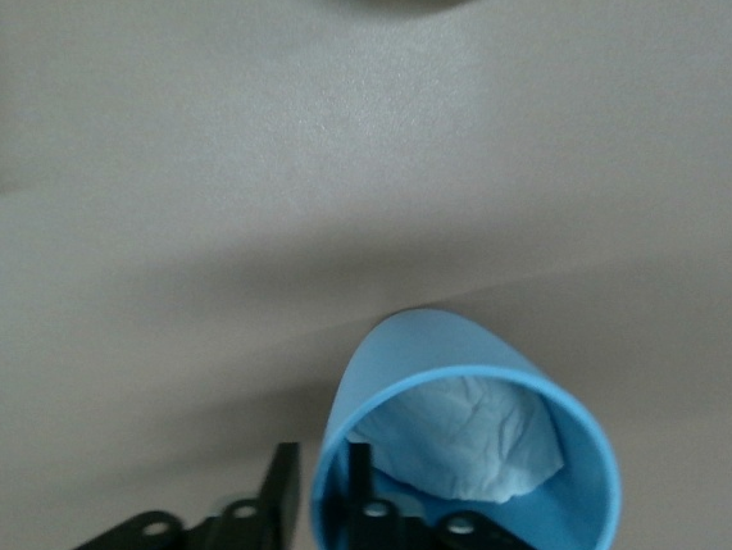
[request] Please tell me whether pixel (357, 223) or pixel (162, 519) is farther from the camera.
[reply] pixel (357, 223)
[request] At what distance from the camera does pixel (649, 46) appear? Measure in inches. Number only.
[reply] 8.2
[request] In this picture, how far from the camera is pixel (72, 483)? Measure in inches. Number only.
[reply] 9.2
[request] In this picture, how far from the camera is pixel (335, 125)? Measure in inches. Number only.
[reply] 8.2
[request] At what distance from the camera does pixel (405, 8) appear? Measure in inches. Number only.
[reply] 7.9
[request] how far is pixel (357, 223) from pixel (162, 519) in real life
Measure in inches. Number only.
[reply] 5.4
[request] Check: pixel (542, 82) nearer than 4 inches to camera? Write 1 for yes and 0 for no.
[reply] 0
